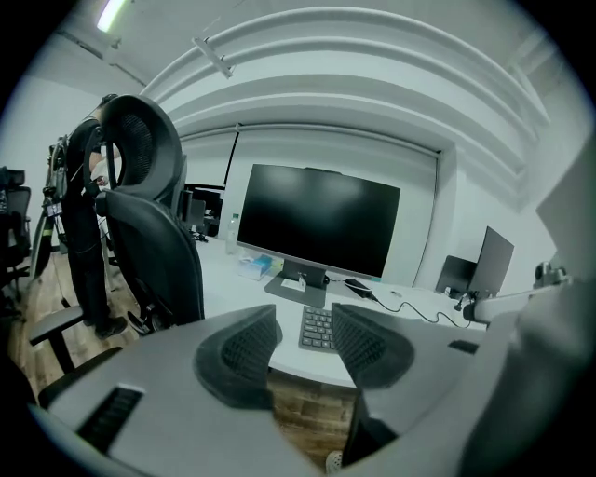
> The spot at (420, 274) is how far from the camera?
Estimated at 868 millimeters.
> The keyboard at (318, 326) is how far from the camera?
Estimated at 313 millimeters.
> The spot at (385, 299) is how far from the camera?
Estimated at 541 millimeters.
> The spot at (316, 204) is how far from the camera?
Estimated at 457 millimeters.
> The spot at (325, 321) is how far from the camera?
Estimated at 332 millimeters.
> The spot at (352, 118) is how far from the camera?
Estimated at 791 millimeters.
